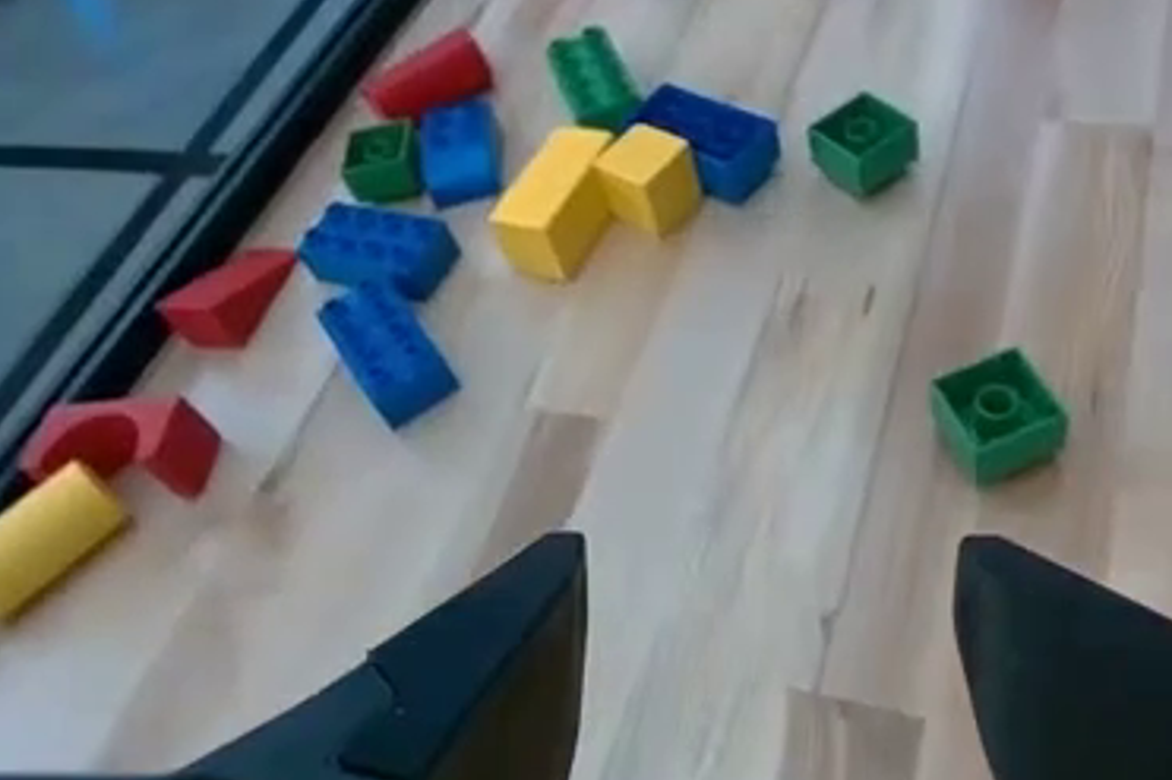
Question: If the green block at x=999, y=415 got shoved toward the red wedge-like block at x=437, y=77, would it move to the right from the camera's view?
1) yes
2) no
Answer: 2) no

Question: Facing the same way as the lens, would the green block at x=999, y=415 be off to your right or left?
1) left
2) right
Answer: 2) right

Question: If you extend the line from the blue block at x=402, y=374 through the yellow cylinder at x=64, y=516 beyond the yellow cylinder at x=64, y=516, does it keep heading left or right horizontally?
1) right
2) left
Answer: 2) left

Question: Imagine showing someone this image flipped left-to-right; which object would they see farther left, the yellow cylinder at x=64, y=516 or the red wedge-like block at x=437, y=77?
1) the yellow cylinder
2) the red wedge-like block
Answer: 2) the red wedge-like block

Question: Suppose two grippers wait at opposite side edges of the image. Which one, right or left, has the shorter reach to the blue block at x=402, y=374?
1) right
2) left
Answer: 2) left

Question: With y measured downward from the top of the image, whose center has the lower y number, the red wedge-like block at x=437, y=77 or the green block at x=999, y=415?
1) the red wedge-like block
2) the green block
Answer: 1) the red wedge-like block

